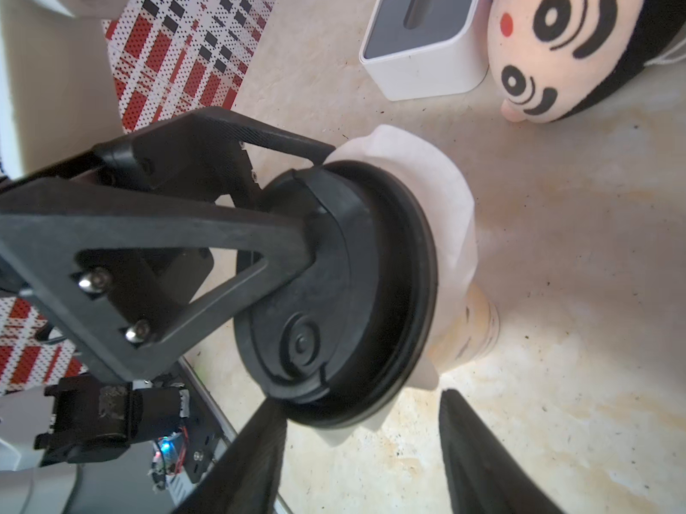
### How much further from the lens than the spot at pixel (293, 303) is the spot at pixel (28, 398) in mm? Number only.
212

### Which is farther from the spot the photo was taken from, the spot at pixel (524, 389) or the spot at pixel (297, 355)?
spot at pixel (524, 389)

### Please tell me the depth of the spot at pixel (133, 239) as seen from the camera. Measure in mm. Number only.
87

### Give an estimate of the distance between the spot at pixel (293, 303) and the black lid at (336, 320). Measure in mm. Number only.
20

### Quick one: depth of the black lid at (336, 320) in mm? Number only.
85

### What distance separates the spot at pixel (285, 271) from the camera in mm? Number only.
97

